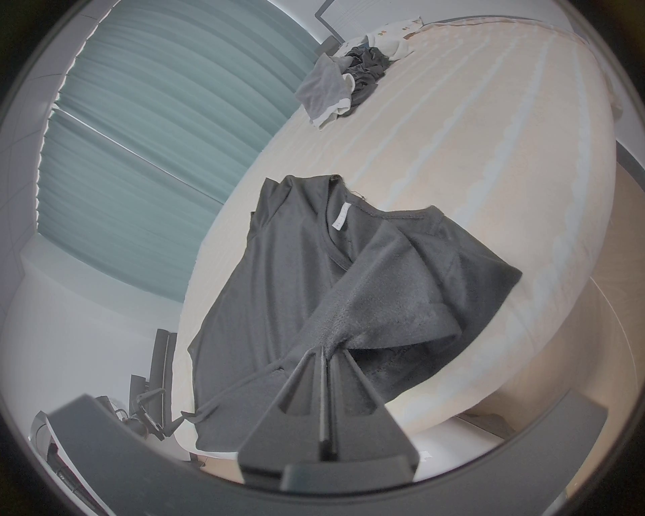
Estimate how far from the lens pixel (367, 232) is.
166 millimeters from the camera.

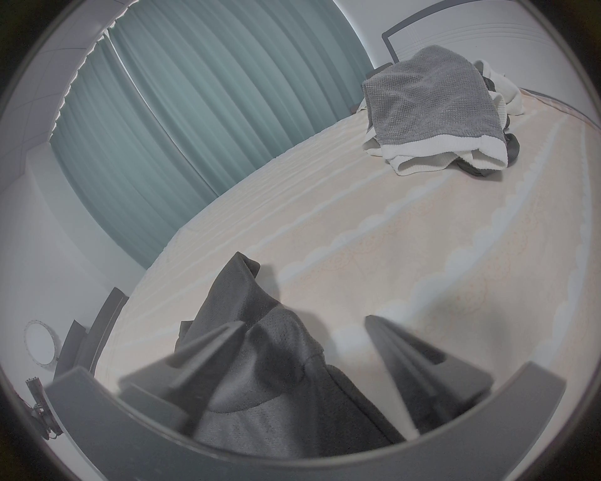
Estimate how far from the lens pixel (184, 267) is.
340 millimeters from the camera.

